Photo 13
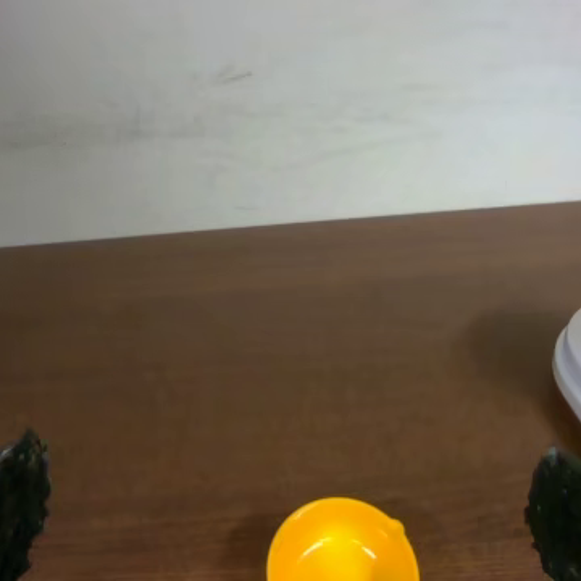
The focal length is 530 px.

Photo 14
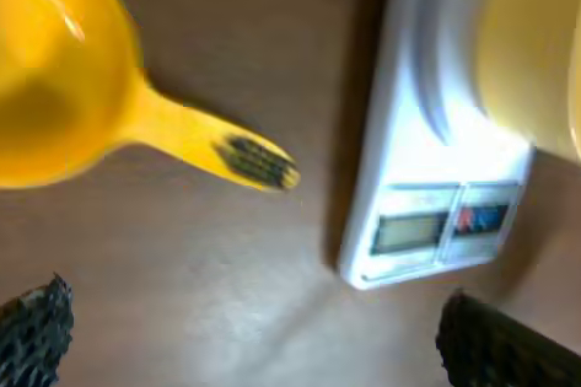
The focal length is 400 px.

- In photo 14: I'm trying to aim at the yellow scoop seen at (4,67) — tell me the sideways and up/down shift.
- 7.9 centimeters left and 4.7 centimeters up, roughly.
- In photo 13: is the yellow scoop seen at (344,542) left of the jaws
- No
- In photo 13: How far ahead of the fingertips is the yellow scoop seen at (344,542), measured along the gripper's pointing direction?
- About 9.4 centimeters, forward only.
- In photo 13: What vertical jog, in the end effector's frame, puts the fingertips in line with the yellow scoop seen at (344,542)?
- Target offset 13.8 centimeters down.
